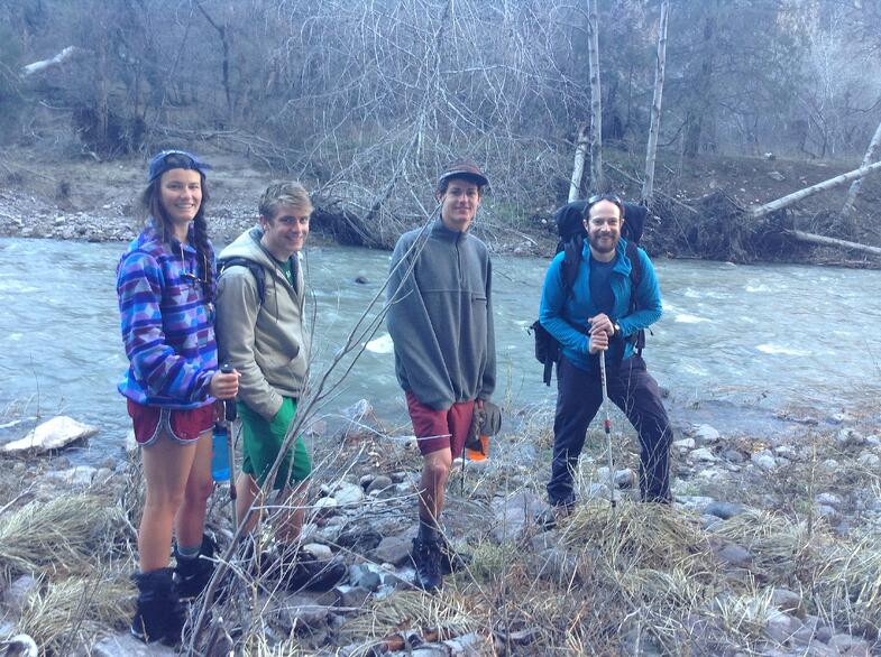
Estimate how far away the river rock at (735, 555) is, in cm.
382.4
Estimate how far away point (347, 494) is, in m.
4.836
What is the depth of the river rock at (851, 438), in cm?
641.8
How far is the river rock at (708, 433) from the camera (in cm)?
671.9
